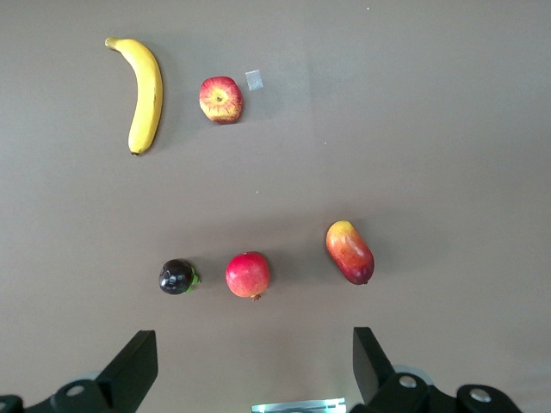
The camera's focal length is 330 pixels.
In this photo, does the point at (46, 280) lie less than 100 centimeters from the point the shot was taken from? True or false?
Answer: true
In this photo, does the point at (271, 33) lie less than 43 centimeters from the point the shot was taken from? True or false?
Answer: false
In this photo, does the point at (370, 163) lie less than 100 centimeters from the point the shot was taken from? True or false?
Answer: true
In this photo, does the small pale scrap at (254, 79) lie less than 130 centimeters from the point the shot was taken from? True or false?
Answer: true
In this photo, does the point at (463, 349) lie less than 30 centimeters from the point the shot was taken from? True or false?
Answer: false
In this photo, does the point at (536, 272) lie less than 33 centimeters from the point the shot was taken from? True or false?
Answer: false
